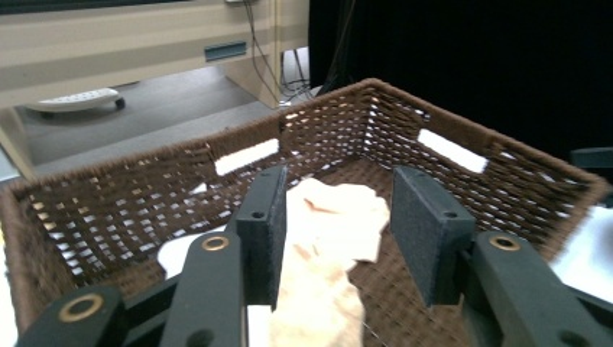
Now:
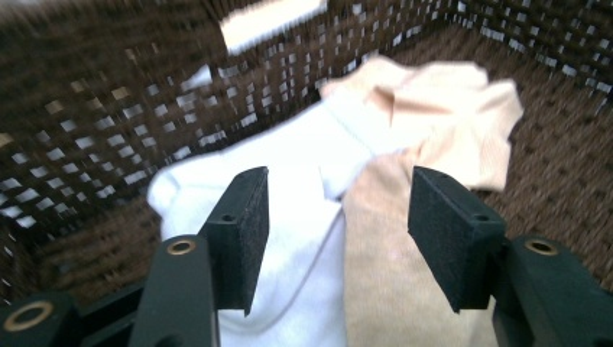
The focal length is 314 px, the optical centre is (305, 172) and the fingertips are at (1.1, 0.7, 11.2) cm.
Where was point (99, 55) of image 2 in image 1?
[151, 177]
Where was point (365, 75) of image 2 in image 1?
[301, 188]
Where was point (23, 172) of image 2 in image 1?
[90, 238]
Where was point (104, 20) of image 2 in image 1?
[159, 162]
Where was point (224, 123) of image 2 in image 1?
[208, 215]
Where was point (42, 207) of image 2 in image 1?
[90, 261]
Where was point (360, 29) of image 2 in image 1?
[297, 163]
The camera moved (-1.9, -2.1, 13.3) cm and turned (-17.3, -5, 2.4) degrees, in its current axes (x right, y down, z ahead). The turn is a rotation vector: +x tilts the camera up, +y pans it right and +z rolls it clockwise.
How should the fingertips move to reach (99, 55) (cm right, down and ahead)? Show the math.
Match in image 1: (151, 177)
Lens distortion: small
Without the rotation = (151, 177) rotated by (17.3, 5, -2.4) degrees = (177, 87)
Disparity in x = 177 - 99 = 78 px
Pixels from centre = 177 - 305 = -128 px
Depth = (focal length · move right - pixels from centre · move ahead) / disparity = (314 · (-1.9) - (-128) · 13.3) / 78 = (-596.6 - (-1702.4)) / 78 = 1105.8 / 78 = 14.2 cm
Right of the camera ≈ -9.5 cm
Down from the camera ≈ -5.3 cm
From the fingertips = (right, down, depth) - fingertips = (-9.5, -5.3, 14.2) - (1.1, 0.7, 11.2) = (-10.6, -6.0, 3.0) cm
Between the fingers? no
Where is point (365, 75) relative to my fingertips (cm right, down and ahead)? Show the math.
Match in image 1: (301, 188)
Lens distortion: small
Without the rotation = (301, 188) rotated by (17.3, 5, -2.4) degrees = (328, 91)
Disparity in x = 328 - 365 = -37 px
Pixels from centre = 328 - 305 = 23 px
Depth = (focal length · move right - pixels from centre · move ahead) / disparity = (314 · (-1.9) - 23 · 13.3) / (-37) = (-596.6 - 305.9) / (-37) = -902.5 / (-37) = 24.4 cm
Right of the camera = (x - centre x) · depth / focal length = (365 - 305) · 24.4 / 314 = 4.7 cm
Down from the camera = (y - centre y) · depth / focal length = (75 - 172) · 24.4 / 314 = -7.5 cm
From the fingertips = (right, down, depth) - fingertips = (4.7, -7.5, 24.4) - (1.1, 0.7, 11.2) = (3.6, -8.2, 13.2) cm
Between the fingers? no
